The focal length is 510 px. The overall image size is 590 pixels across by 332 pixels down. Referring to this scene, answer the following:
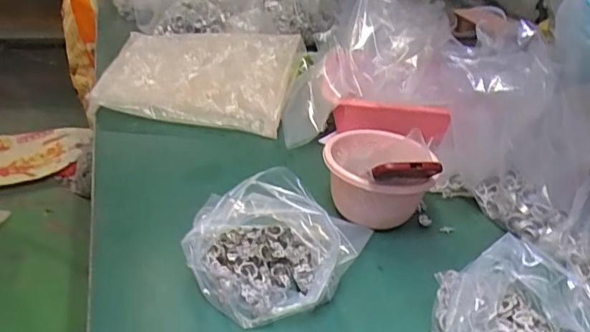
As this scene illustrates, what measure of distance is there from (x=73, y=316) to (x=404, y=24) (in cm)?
105.8

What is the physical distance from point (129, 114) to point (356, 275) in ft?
1.545

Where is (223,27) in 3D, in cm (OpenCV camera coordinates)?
(-15.2, -29.5, 109.7)

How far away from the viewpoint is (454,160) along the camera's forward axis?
2.500 ft

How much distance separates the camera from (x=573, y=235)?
24.23 inches

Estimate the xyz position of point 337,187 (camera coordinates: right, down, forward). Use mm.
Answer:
(54, 27, 647)

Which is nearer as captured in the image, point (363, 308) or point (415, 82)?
point (363, 308)

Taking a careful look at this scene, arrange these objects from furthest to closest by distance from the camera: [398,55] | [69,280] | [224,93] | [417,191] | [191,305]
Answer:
[69,280]
[224,93]
[398,55]
[417,191]
[191,305]

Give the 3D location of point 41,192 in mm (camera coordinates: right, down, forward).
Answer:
(-868, 92, 1763)

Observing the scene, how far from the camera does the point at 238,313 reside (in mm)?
517

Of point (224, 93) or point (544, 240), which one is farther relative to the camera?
point (224, 93)

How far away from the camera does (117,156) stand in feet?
2.505

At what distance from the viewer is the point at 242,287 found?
53.3 centimetres

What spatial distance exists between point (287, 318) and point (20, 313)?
1118 millimetres

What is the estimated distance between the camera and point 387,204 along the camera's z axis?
2.077 feet

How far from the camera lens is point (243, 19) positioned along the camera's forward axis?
1.002 metres

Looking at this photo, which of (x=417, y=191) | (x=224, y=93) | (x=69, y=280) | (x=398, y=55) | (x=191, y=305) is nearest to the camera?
(x=191, y=305)

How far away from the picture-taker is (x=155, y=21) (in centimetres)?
113.7

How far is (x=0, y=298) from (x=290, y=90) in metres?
1.081

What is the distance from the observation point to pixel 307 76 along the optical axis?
0.915 meters

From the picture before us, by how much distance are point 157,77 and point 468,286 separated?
26.05 inches

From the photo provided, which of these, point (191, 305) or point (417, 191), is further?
point (417, 191)

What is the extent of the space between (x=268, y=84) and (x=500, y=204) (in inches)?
16.45
